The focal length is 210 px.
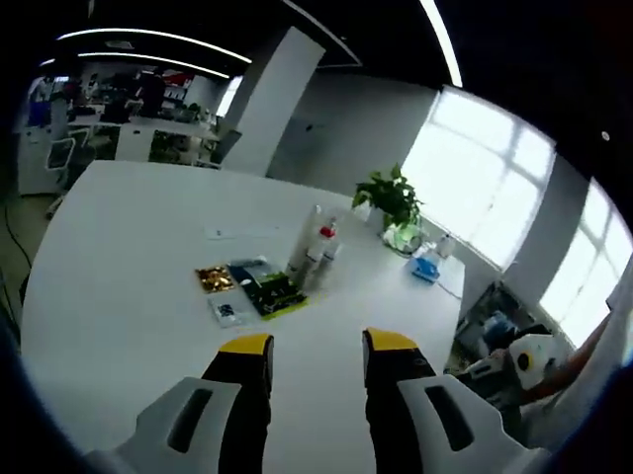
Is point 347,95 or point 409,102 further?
point 347,95

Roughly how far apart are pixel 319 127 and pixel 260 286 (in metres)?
3.214

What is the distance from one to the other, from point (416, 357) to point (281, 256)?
0.465 m

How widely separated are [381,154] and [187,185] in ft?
7.926

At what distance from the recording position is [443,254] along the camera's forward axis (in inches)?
55.25

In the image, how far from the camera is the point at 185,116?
283.6 cm

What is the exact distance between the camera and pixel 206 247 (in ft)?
1.340

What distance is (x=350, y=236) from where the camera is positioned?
86.6 cm

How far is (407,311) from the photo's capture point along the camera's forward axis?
524 millimetres

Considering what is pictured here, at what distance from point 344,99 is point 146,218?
3262 millimetres

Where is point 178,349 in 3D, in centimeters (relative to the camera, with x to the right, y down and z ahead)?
(-18.7, 14.7, 20.0)

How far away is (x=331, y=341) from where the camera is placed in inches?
13.30

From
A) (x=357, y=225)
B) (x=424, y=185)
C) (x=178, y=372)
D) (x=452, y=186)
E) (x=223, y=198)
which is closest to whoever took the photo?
(x=178, y=372)

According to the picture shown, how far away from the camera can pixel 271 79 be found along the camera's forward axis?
2.082 m

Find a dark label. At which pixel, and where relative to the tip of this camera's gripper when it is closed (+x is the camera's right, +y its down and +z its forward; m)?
[226, 311], offset (-0.147, 0.069, 0.173)

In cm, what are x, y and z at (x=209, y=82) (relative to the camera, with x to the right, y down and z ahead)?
(-312.4, -434.8, 406.3)

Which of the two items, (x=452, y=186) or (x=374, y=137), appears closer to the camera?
(x=452, y=186)

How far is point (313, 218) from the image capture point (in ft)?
1.238
